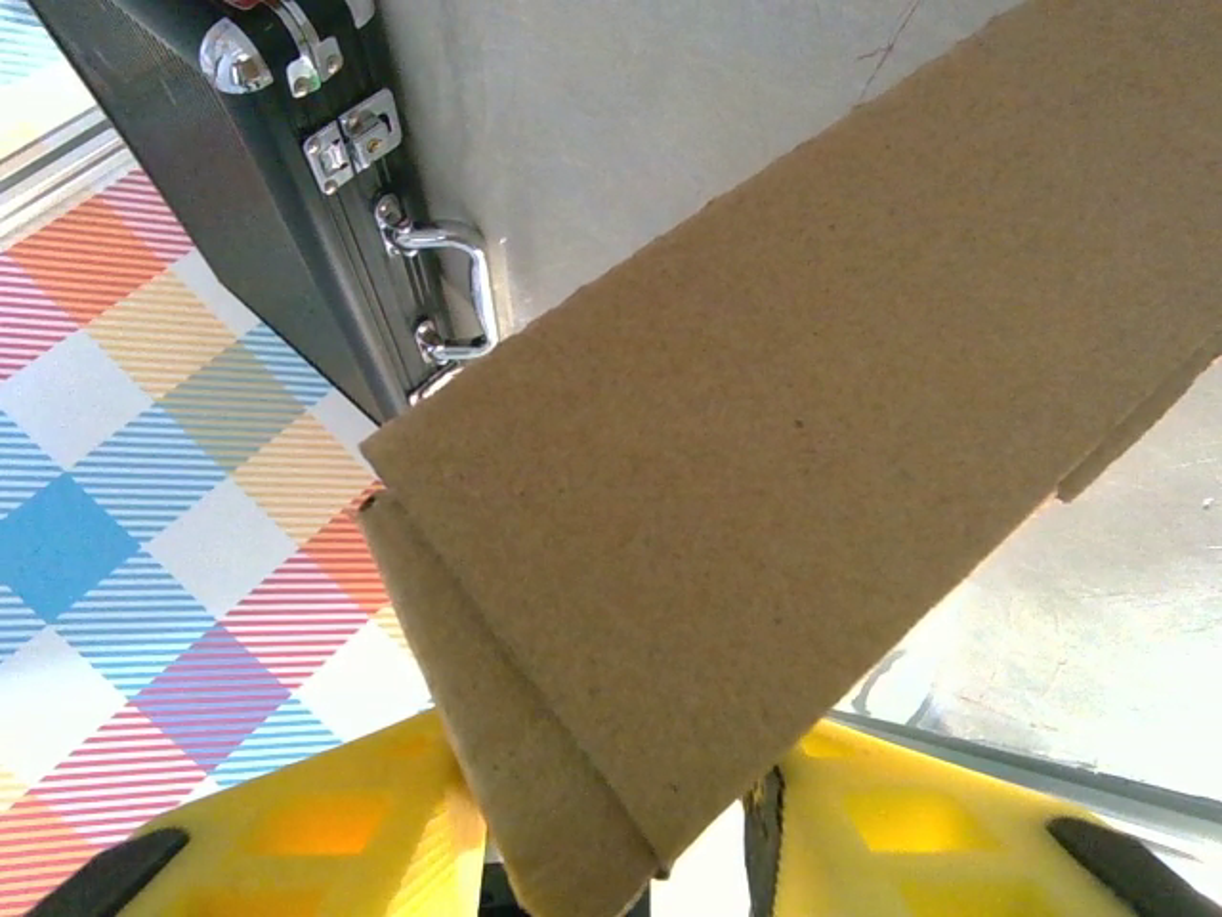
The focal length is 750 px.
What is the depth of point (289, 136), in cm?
26.3
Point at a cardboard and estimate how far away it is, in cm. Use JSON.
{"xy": [669, 516], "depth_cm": 7.5}
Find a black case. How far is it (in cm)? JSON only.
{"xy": [298, 253], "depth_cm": 32.5}
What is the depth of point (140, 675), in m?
0.605
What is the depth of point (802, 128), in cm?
17.8
